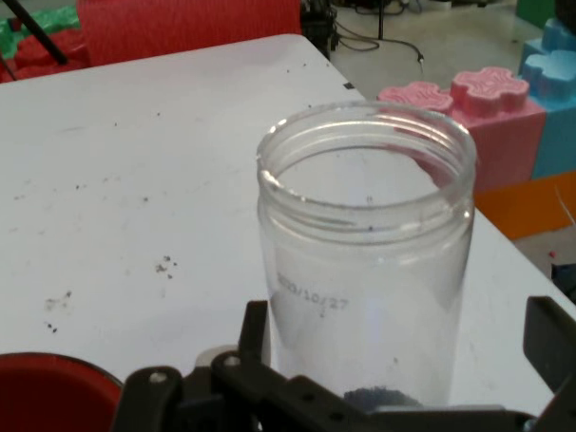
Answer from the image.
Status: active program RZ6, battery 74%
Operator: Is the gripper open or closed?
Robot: The gripper is open, with its fingers spread apart.
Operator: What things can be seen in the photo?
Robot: Clear jar, white table, round red object, large toy-like blocks, cables, black gripper
Operator: Give the depth of the spot at column 40, row 399 relative to the camera. Measure in centimeters. Number only.
Robot: 27.4
Operator: Ranking the point at column 218, row 88 and the point at column 214, row 197 by distance from the camera, which comes out farther?
Robot: point at column 218, row 88
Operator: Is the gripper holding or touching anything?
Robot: A clear plastic jar is between the gripper's fingers, but it isn't clear whether they are touching it.
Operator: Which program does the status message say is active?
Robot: The active program is RZ6.
Operator: Tell me the distance from the viewpoint to the point at column 76, row 299. Measure in centimeters. Number only.
Robot: 38.6
